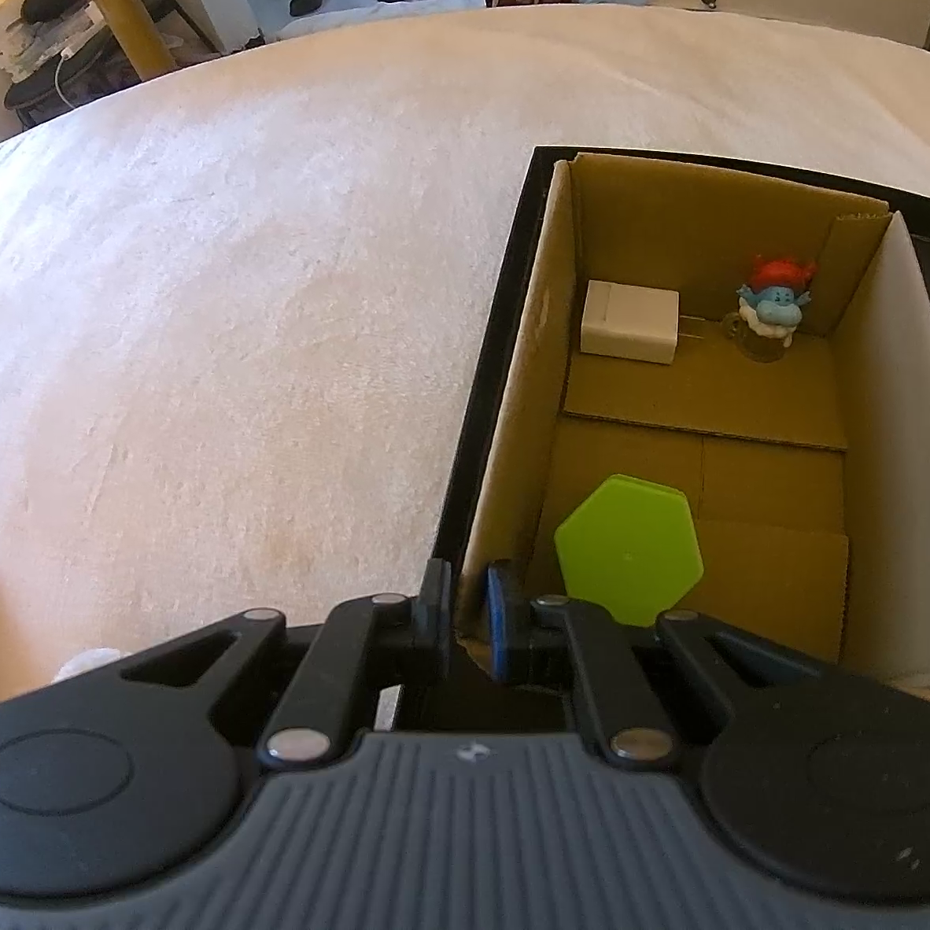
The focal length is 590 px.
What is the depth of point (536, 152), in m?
0.339
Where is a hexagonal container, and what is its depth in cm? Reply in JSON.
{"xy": [629, 549], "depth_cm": 18.7}
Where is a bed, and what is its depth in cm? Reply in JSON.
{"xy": [204, 286], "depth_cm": 38.3}
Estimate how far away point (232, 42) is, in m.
1.423
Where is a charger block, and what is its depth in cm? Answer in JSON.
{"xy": [631, 322], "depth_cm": 27.0}
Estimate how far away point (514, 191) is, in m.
0.369
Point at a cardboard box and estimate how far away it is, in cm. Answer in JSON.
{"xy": [905, 459], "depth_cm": 17.9}
